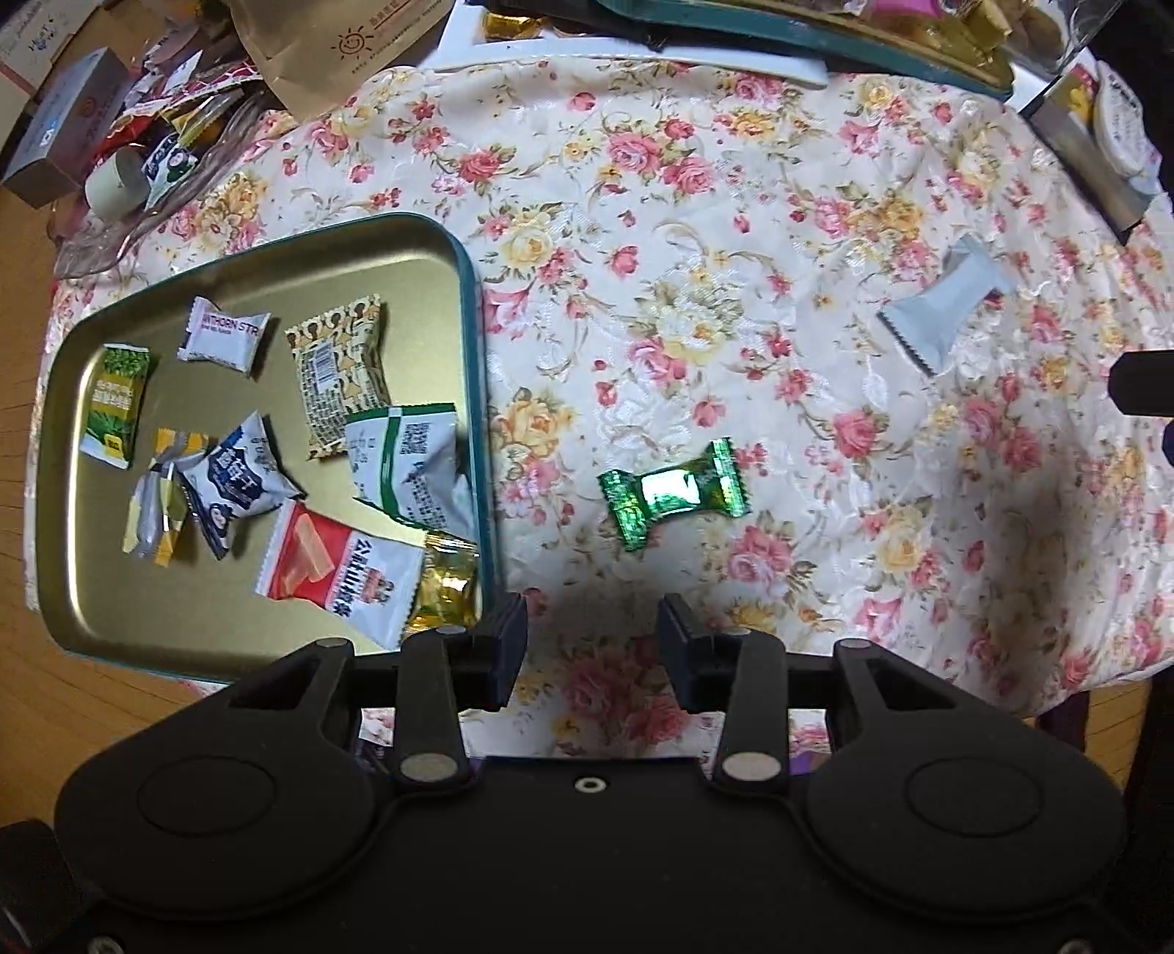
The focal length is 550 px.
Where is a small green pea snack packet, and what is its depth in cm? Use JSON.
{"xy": [706, 481], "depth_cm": 21.5}
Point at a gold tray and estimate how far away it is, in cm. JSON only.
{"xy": [189, 617], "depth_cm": 22.4}
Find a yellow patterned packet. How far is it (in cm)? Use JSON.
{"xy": [336, 346], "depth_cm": 21.7}
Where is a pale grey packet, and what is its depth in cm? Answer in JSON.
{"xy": [927, 323], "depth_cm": 21.3}
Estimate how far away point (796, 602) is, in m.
0.218
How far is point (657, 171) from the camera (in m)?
0.239
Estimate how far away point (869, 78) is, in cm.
21.9
